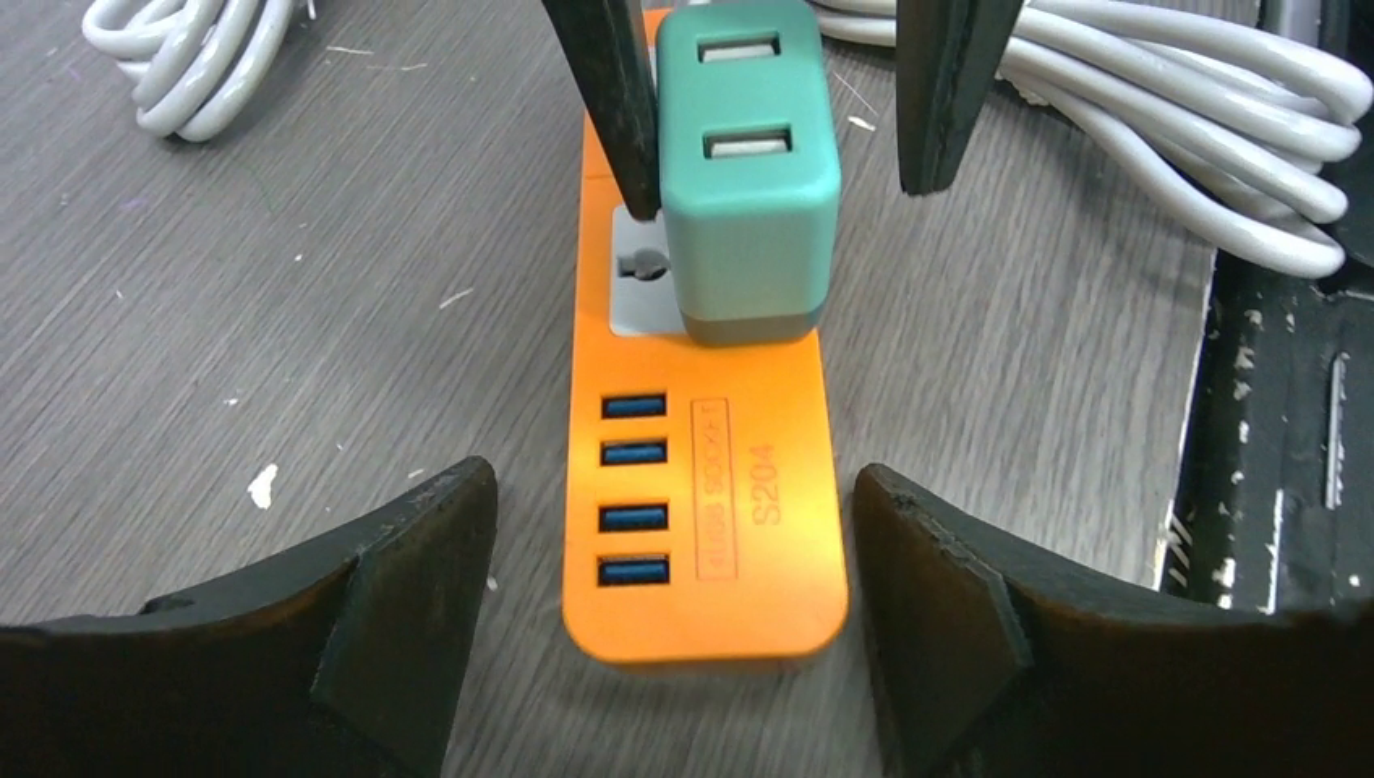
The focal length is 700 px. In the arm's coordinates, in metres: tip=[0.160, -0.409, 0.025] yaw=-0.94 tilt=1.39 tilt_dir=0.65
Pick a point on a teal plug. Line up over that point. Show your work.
Teal plug: at (746, 125)
Where the gripper would land: (674, 477)
Error right in the image ≈ 0.017 m
Error up in the image ≈ 0.026 m
Image right, in the arm's axes = (cos(yaw), sin(yaw)) = (cos(-0.94), sin(-0.94)) = (0.590, -0.808)
Image up, in the arm's axes = (-sin(yaw), cos(yaw)) = (0.808, 0.590)
Move = error right · image right + error up · image up = 0.017 · (0.590, -0.808) + 0.026 · (0.808, 0.590) = (0.031, 0.002) m
Target = tip + move = (0.160, -0.409) + (0.031, 0.002) = (0.191, -0.407) m
Distance to move = √(0.031² + 0.002²) = 0.031 m
Lined up already (within 0.02 m)? 0.031 ≥ 0.02, so no
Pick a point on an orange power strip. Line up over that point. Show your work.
Orange power strip: at (704, 551)
Where the gripper would land: (674, 477)
Error right in the image ≈ 0.009 m
Error up in the image ≈ -0.024 m
Image right, in the arm's axes = (cos(yaw), sin(yaw)) = (cos(-0.94), sin(-0.94)) = (0.590, -0.808)
Image up, in the arm's axes = (-sin(yaw), cos(yaw)) = (0.808, 0.590)
Move = error right · image right + error up · image up = 0.009 · (0.590, -0.808) + (-0.024) · (0.808, 0.590) = (-0.014, -0.021) m
Target = tip + move = (0.160, -0.409) + (-0.014, -0.021) = (0.146, -0.430) m
Distance to move = √((-0.014)² + (-0.021)²) = 0.025 m
Lined up already (within 0.02 m)? 0.025 ≥ 0.02, so no
